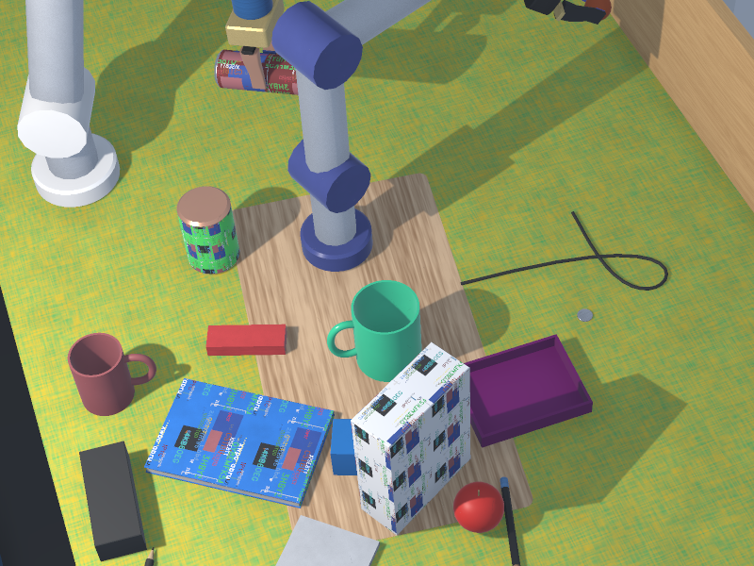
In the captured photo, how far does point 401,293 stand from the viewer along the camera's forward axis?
6.422 feet

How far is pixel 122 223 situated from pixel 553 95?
68.1cm

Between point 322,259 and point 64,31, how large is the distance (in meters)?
0.463

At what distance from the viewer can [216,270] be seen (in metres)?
2.096

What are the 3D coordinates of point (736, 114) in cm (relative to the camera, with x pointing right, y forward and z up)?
(50.0, 208.2, 23.4)

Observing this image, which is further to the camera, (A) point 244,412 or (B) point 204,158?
(B) point 204,158

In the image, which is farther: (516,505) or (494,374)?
(494,374)

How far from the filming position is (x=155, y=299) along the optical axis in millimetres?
2084

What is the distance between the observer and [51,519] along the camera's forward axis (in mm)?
2589

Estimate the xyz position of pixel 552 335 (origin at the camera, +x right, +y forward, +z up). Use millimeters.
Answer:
(233, 1981, -69)

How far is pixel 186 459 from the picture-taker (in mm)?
1900

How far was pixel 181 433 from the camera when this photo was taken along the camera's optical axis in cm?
192.6

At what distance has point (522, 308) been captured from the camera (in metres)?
2.039

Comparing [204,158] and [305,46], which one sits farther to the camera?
[204,158]

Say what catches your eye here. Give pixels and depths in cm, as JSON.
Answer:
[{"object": "book", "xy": [240, 442], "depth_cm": 191.2}, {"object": "box", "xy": [413, 437], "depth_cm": 171.3}]

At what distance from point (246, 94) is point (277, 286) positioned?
39.0 centimetres

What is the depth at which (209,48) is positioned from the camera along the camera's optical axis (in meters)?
2.402

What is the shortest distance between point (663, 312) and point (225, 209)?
0.610 m
